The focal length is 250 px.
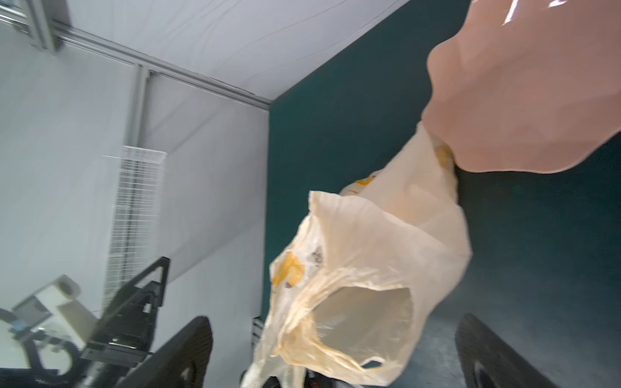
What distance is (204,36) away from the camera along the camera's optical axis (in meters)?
0.638

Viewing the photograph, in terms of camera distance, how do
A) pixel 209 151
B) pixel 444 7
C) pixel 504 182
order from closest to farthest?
pixel 504 182, pixel 444 7, pixel 209 151

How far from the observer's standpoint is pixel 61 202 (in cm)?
63.5

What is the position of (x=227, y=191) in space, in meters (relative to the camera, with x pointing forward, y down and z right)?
(0.856, -0.011, -0.268)

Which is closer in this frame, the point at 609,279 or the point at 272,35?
the point at 609,279

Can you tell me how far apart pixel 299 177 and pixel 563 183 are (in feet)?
1.883

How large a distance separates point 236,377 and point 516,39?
1.040m

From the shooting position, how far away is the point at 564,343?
27.8 cm

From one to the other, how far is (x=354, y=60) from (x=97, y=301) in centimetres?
82.9

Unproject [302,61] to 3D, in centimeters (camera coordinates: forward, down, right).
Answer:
(71.1, -35.5, -1.8)

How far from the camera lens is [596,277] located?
26.0 centimetres

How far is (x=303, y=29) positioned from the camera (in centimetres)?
59.2

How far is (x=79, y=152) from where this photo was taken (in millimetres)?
657

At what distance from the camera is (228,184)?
85.9cm

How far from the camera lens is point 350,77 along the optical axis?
0.608 meters

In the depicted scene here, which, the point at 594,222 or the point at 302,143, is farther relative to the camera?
the point at 302,143

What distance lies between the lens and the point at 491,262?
342 mm

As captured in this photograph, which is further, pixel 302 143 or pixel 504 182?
pixel 302 143

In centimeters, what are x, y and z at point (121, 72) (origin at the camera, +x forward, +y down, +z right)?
(71.0, -30.7, -50.4)

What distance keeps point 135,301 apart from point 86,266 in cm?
41.7

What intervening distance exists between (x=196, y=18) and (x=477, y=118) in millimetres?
620

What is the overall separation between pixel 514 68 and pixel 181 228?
0.841 m

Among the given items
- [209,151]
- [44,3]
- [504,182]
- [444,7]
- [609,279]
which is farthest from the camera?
[209,151]
